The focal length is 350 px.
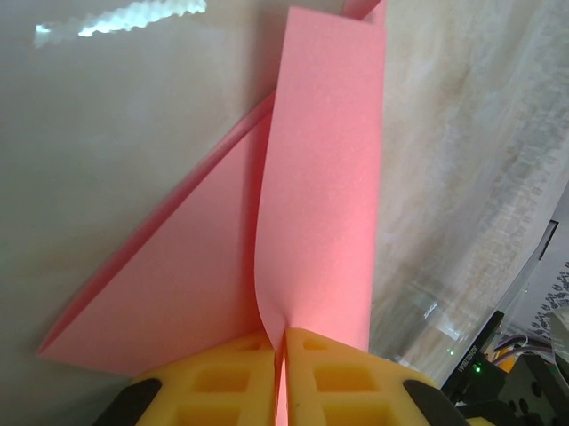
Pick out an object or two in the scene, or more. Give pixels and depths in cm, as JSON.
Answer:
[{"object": "paper plane", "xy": [319, 177], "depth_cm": 7.1}]

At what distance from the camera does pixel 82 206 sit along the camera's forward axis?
0.047 m

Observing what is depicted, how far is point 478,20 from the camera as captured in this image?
0.336ft

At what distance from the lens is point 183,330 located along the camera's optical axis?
67 mm

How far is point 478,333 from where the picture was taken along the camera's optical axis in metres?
0.443

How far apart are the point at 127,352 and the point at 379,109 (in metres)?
0.068

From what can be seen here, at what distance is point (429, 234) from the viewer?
5.91 inches

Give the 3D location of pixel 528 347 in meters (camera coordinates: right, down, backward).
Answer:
(0.525, 0.277, -0.727)

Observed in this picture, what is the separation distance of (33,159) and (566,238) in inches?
29.74

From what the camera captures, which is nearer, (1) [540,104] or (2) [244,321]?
(2) [244,321]

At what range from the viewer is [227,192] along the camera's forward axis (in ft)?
0.199

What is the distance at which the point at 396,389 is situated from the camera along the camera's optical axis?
0.198 ft

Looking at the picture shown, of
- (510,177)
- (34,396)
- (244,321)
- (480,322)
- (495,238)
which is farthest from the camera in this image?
(480,322)

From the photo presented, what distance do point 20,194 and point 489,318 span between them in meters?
0.543

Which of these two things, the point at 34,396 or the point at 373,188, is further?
the point at 373,188

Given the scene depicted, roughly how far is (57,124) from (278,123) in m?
0.033

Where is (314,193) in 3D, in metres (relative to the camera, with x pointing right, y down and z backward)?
(0.007, -0.005, -0.072)

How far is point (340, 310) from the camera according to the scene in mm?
95
